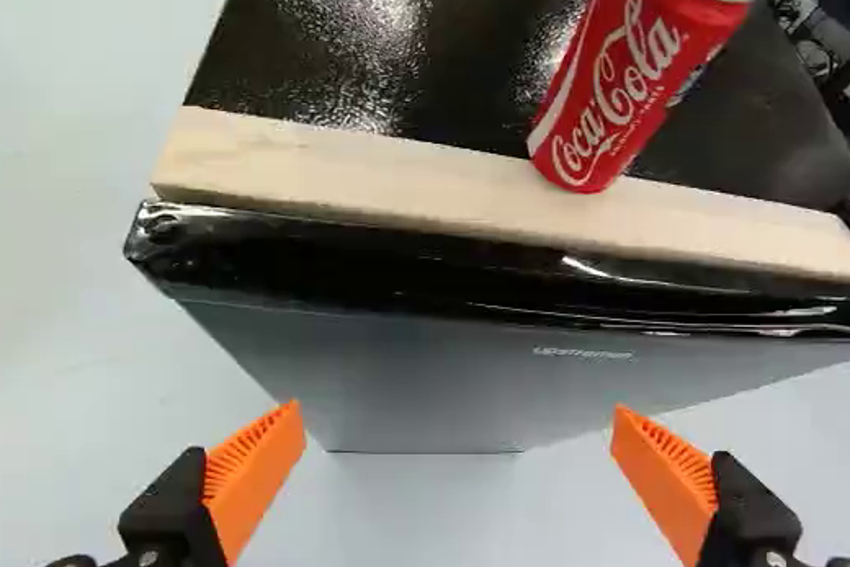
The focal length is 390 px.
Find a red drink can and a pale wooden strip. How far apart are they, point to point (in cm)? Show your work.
Red drink can: at (628, 66), depth ~ 16.2 cm
Pale wooden strip: at (416, 187), depth ~ 21.7 cm
Difference across the image ~ 10.0 cm
Depth difference = 21.7 - 16.2 = 5.5 cm
Straight-line distance = sqrt(difference across the image**2 + depth difference**2) = sqrt(10.0**2 + 5.5**2) = 11.4 cm
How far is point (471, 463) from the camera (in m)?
0.919
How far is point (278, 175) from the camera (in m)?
0.204
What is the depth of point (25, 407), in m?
0.736
